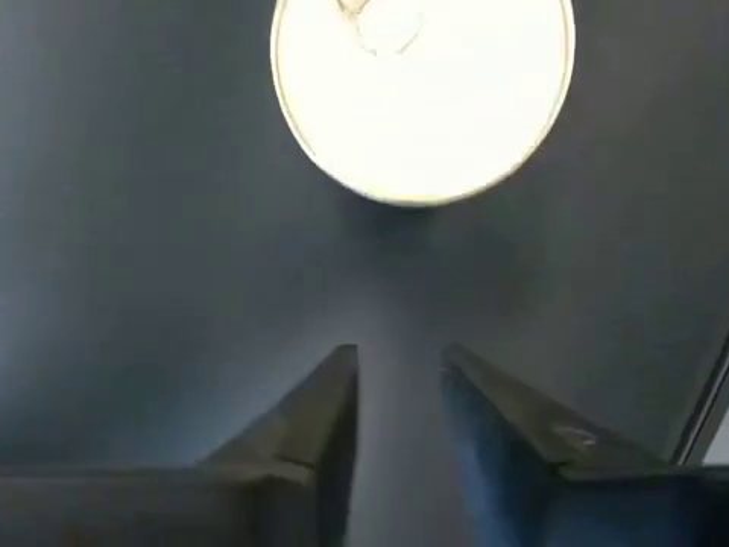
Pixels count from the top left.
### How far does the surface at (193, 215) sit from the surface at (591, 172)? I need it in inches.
about 6.0 in

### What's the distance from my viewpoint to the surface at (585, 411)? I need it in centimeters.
about 19.8 cm

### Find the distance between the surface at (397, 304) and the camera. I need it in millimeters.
about 193 mm

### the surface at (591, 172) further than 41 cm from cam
nope

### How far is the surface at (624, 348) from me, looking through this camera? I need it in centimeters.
about 19.4 cm

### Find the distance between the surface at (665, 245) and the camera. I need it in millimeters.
about 188 mm

